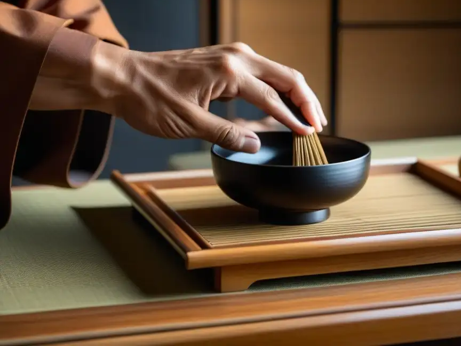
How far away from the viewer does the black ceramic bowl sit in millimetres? It's roughly 835 mm from the lens.
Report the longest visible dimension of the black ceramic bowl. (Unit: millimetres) Looks like 116 mm.
